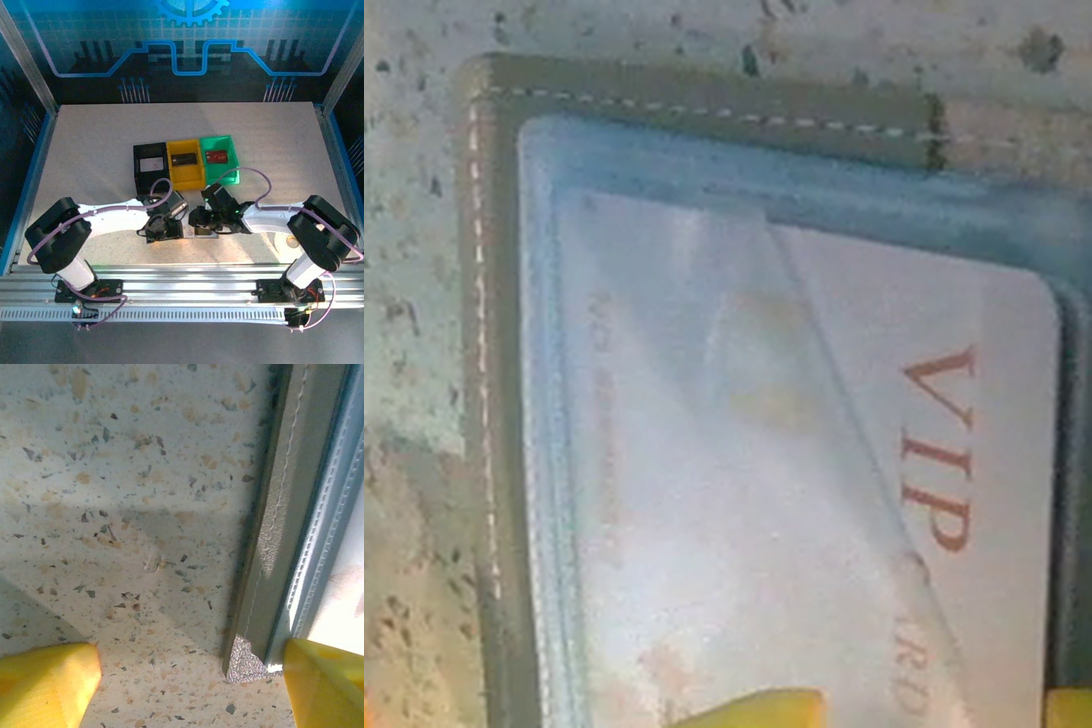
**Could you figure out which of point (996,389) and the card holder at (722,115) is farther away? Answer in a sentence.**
Comparing point (996,389) with the card holder at (722,115), the object at greater depth is the card holder at (722,115).

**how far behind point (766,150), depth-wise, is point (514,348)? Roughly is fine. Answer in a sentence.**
The range offset of point (514,348) beyond point (766,150) is 33 mm.

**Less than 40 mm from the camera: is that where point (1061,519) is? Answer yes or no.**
no

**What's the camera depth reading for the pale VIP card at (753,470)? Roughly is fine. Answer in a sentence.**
The estimated depth of the pale VIP card at (753,470) from the camera is 119 mm.

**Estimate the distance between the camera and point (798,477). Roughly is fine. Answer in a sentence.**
The depth at point (798,477) is 115 mm.

